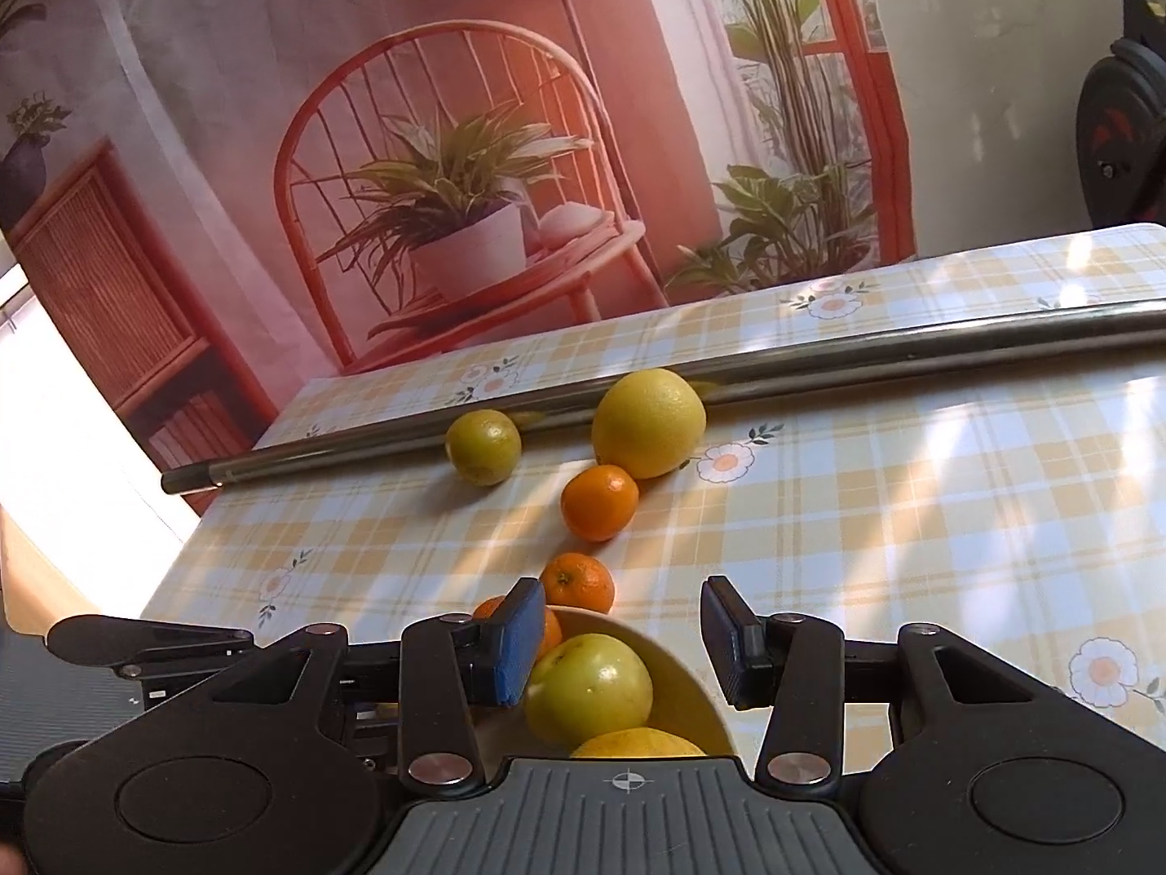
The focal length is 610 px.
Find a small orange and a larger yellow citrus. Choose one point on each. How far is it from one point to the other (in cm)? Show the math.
Small orange: at (601, 497), depth ≈ 29.2 cm
Larger yellow citrus: at (651, 420), depth ≈ 30.2 cm
Offset across the image ≈ 4.5 cm
Depth offset = 30.2 - 29.2 = 1.0 cm
Distance = √(offset across the image² + depth offset²) = √(4.5² + 1.0²) = 4.6 cm
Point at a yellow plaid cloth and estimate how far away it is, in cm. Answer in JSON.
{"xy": [1095, 519], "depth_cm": 20.7}
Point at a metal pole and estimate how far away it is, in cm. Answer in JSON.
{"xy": [1040, 335], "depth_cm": 27.2}
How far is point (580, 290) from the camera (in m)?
0.759
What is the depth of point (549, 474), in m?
0.364
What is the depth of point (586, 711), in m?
0.193
